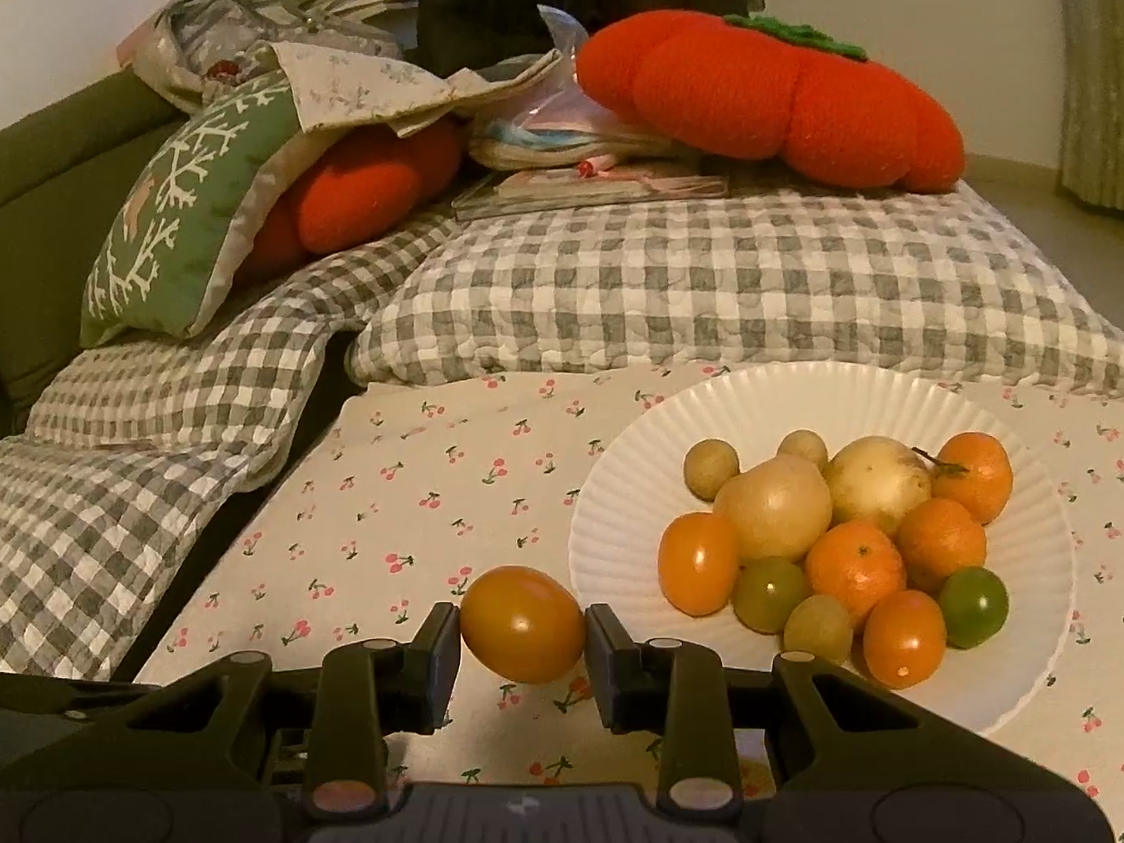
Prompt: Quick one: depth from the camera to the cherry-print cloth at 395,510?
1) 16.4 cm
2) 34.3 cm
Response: 2

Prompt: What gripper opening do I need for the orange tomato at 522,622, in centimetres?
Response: 3.1 cm

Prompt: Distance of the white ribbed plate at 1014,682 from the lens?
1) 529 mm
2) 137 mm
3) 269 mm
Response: 2

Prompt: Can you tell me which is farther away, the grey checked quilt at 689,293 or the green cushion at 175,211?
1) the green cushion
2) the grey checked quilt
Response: 1

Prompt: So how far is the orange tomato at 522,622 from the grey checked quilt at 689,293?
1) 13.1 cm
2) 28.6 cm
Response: 2

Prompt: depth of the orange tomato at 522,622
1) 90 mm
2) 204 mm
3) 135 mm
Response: 3

